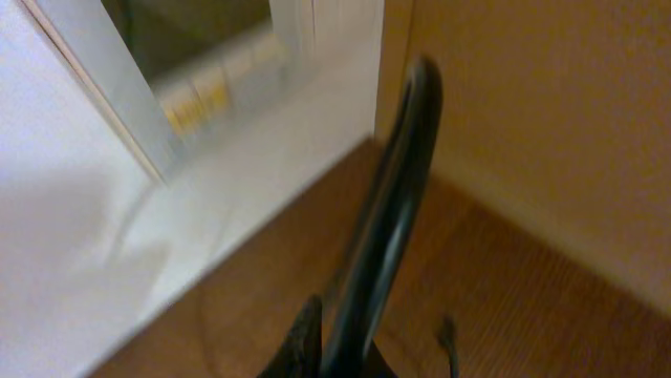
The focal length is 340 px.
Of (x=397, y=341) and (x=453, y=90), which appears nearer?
(x=397, y=341)

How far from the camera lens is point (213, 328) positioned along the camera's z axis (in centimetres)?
29.2

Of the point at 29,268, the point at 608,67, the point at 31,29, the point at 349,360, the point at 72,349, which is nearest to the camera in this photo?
the point at 349,360

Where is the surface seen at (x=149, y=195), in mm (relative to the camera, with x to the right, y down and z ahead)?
(-125, 6, 231)

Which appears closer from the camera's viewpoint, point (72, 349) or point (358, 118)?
point (72, 349)

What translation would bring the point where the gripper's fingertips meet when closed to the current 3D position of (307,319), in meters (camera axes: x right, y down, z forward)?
(-0.005, -0.005, -0.019)

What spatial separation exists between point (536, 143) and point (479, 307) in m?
0.153

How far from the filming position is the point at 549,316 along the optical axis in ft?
0.962

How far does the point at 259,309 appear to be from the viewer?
30.1cm

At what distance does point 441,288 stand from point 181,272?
23.5 cm

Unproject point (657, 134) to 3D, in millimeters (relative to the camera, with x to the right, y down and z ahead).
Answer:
(222, -36, 230)

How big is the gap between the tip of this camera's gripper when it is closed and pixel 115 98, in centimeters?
15.7

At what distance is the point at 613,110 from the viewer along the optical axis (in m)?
0.239

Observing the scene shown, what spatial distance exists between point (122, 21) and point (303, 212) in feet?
0.797

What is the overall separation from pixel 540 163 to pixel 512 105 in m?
0.060

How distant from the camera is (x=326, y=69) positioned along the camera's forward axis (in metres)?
0.291

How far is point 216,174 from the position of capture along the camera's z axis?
0.881 feet

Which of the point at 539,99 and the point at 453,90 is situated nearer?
the point at 539,99

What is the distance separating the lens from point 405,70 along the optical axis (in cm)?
34.7

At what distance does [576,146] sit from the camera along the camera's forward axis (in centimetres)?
27.3

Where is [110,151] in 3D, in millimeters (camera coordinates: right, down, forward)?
(-127, -21, 194)

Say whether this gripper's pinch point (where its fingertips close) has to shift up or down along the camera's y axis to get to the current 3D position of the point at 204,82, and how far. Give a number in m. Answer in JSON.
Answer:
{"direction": "up", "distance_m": 0.096}

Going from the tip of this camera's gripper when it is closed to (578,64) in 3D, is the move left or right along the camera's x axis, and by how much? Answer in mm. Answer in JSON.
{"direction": "right", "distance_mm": 173}

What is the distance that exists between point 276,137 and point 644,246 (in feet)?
1.069

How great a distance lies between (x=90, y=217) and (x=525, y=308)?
343 mm

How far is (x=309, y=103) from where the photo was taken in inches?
11.91

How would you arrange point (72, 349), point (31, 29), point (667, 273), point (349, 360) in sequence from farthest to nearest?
point (667, 273), point (72, 349), point (31, 29), point (349, 360)
